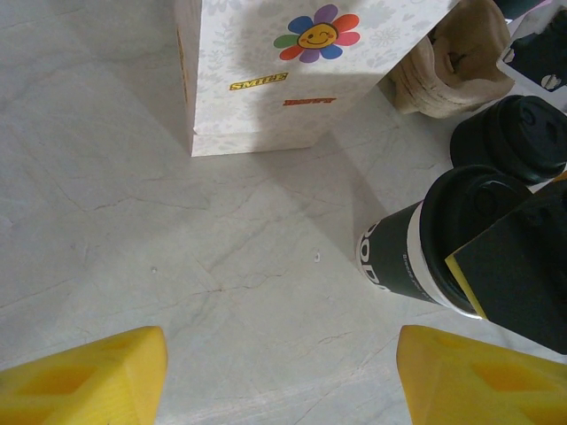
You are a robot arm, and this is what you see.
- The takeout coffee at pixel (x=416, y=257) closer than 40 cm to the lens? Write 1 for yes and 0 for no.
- 1
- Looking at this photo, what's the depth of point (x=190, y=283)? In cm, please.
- 27.6 cm.
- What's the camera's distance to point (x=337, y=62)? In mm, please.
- 186 mm.
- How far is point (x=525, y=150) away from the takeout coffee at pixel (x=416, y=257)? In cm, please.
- 17.5 cm.
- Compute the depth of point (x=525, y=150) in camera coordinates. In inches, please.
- 11.9 in.
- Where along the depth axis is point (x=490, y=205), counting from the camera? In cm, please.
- 20.0 cm.
